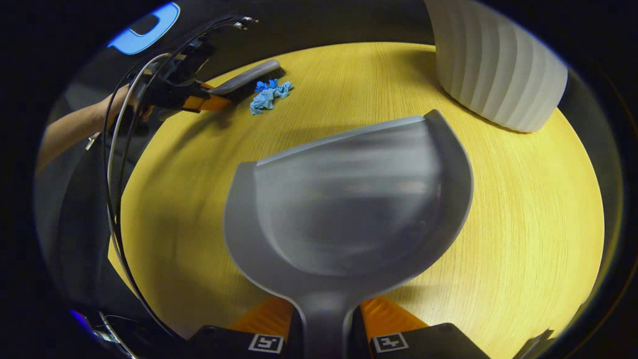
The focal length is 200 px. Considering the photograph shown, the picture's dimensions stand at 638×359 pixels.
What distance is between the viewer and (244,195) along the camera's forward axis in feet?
0.631

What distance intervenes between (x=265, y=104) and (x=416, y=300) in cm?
34.8

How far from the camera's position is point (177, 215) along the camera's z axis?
0.801 feet

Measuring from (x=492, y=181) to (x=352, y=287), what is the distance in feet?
0.560

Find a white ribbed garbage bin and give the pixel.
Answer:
[491,66]

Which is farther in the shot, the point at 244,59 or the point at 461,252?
the point at 244,59

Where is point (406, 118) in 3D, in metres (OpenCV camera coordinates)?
(0.084, -0.070, 0.172)

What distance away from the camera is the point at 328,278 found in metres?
0.134

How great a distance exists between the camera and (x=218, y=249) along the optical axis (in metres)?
0.192

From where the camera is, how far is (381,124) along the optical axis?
18.0 centimetres

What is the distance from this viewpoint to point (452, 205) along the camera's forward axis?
0.116 m

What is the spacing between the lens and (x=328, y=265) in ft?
0.479

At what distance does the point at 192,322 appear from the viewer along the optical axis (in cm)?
14.5

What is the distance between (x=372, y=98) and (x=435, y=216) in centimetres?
19.8

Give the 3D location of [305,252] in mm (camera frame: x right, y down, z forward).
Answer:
(-12, 71, 158)

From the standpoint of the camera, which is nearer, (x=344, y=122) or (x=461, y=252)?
(x=461, y=252)

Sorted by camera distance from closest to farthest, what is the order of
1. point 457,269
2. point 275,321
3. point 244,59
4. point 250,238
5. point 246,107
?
point 275,321, point 457,269, point 250,238, point 246,107, point 244,59

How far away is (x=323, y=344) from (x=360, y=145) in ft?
0.594

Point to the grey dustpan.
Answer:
(346, 202)

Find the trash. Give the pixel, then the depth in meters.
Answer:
(268, 95), 0.296 meters

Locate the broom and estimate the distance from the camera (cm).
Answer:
[244,76], 32.9 cm
